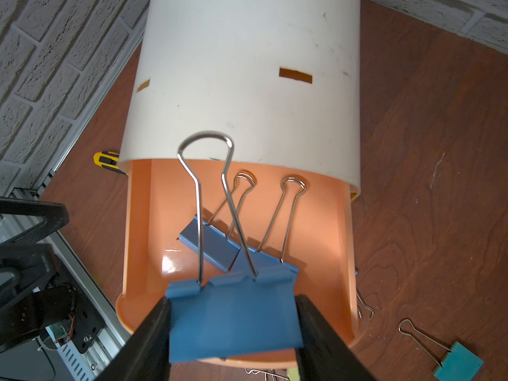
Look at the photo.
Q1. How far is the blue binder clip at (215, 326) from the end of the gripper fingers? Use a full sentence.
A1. From the fingertips, the distance to the blue binder clip at (215, 326) comes to 0.8 in.

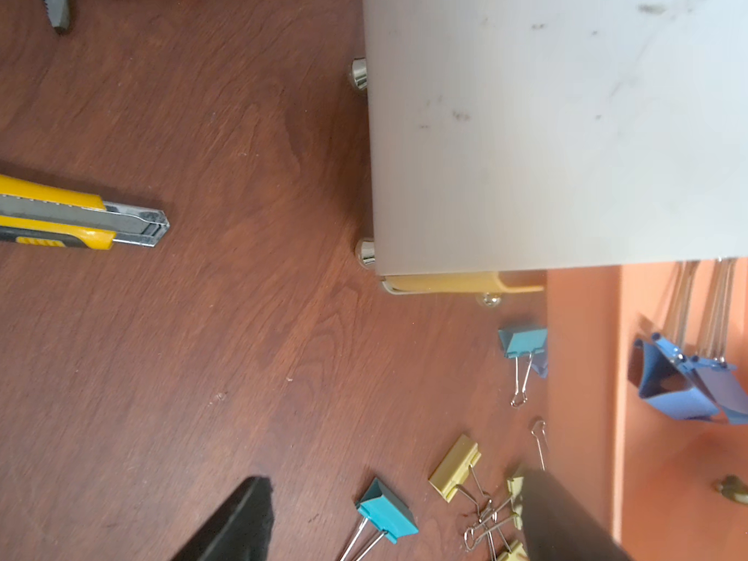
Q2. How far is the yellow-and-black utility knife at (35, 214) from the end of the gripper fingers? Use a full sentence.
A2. From the fingertips, the distance to the yellow-and-black utility knife at (35, 214) comes to 8.7 in.

